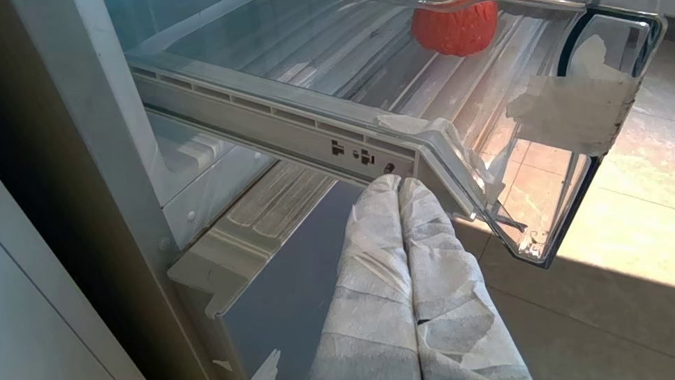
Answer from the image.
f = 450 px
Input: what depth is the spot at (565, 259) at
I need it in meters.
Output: 1.287 meters
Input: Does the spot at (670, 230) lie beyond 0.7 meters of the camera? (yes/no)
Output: yes
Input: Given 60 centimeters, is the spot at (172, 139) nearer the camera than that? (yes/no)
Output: yes
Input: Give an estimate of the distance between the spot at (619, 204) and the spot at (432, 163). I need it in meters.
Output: 1.514 meters
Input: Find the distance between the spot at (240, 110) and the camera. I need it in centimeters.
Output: 28.0 centimeters
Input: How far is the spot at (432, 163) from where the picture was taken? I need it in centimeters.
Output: 22.9 centimeters
